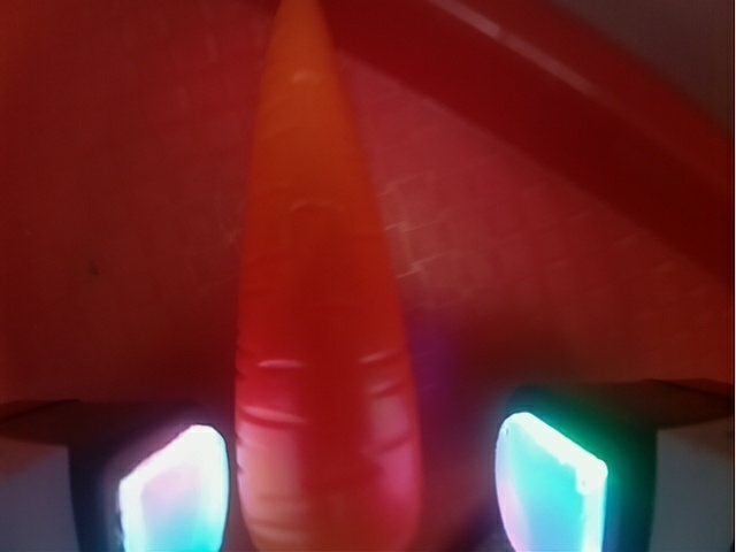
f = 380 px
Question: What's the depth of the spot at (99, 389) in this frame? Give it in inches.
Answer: 3.6 in

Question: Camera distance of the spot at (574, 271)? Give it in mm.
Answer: 90 mm

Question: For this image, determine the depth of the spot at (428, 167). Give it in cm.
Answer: 8.7 cm

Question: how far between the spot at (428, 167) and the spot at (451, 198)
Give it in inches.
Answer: 0.4 in

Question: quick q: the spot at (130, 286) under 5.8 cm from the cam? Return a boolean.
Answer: false

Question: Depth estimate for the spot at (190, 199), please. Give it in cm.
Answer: 8.8 cm

